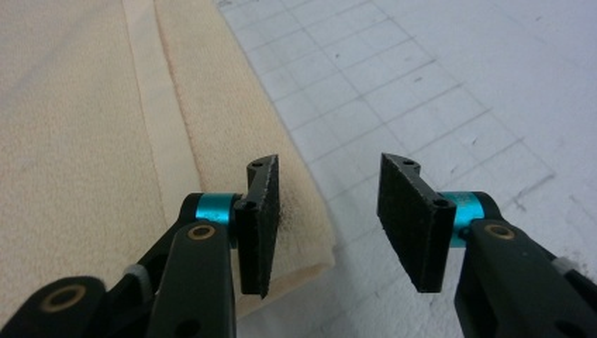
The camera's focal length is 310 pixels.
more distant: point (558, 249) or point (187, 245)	Point (558, 249)
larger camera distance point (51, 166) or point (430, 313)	Point (51, 166)
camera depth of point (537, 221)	0.124 metres
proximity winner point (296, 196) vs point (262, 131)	Point (296, 196)
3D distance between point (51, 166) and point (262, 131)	0.101 metres
